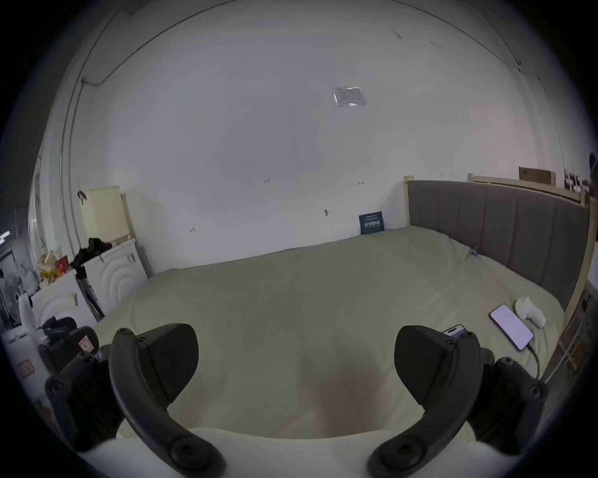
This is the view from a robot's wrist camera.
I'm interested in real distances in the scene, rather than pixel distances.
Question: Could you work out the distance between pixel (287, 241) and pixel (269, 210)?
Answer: 24.7 cm

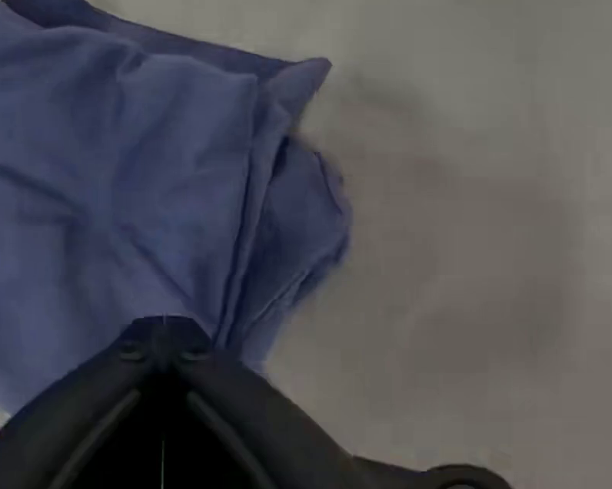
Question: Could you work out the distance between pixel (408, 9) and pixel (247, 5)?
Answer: 8.3 cm

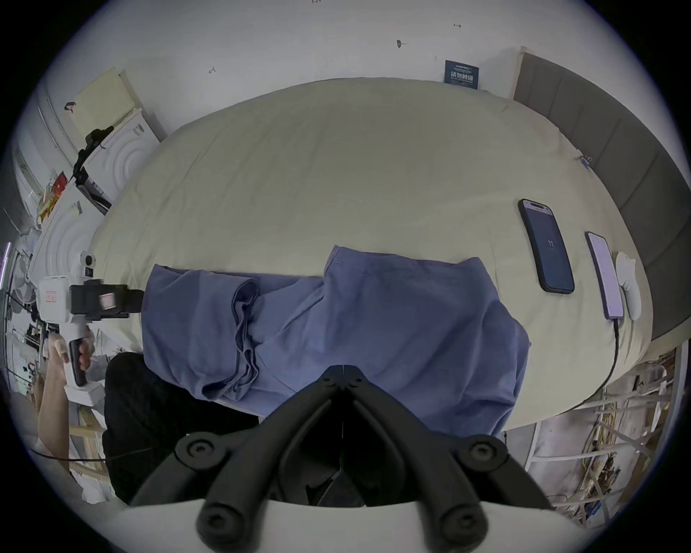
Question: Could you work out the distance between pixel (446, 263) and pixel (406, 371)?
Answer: 12.2 cm

